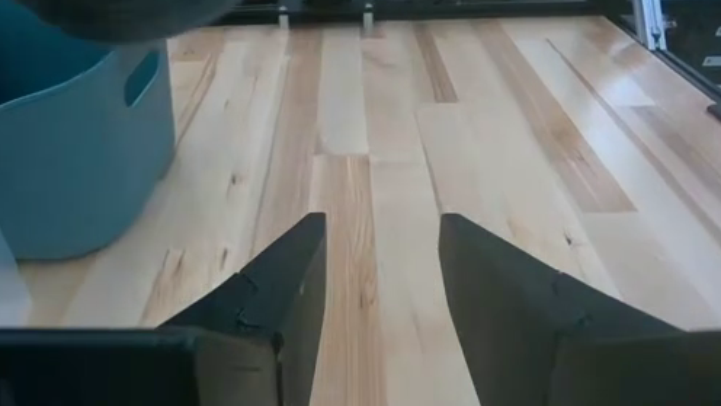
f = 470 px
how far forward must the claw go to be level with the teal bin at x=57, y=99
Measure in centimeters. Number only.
12.8
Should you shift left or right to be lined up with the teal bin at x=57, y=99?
left
